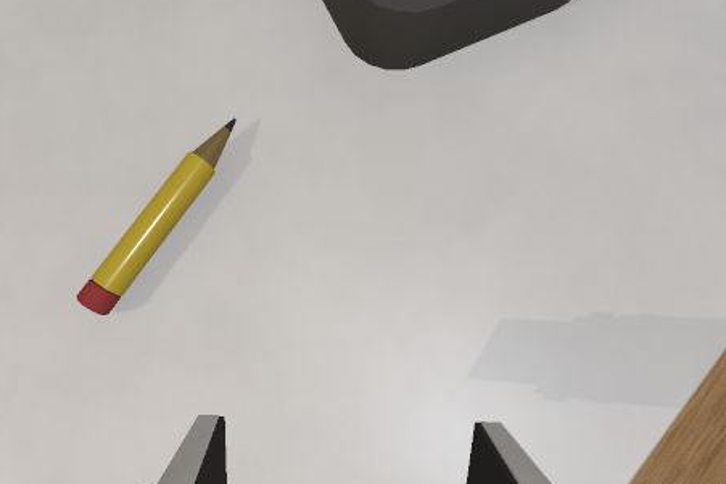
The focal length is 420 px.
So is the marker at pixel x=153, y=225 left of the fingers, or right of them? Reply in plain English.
Aligning the TCP with the marker at pixel x=153, y=225 requires a shift to the left.

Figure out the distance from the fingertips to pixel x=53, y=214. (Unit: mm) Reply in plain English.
The gap from the gripper tips to pixel x=53, y=214 is around 163 mm.

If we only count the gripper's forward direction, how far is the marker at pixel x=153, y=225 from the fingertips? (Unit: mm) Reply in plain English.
Along the gripper's pointing direction, the marker at pixel x=153, y=225 lies ahead of the fingertips by 78 mm.

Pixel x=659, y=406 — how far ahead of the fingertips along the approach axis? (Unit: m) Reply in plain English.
The remaining forward travel before the fingers are even with pixel x=659, y=406 is 0.054 m.

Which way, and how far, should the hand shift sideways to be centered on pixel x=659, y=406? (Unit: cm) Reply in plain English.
To be in line with pixel x=659, y=406, the fingertips should slide 12.5 cm to the right.

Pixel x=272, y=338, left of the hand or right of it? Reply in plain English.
From the hand's current position, pixel x=272, y=338 is to the left.

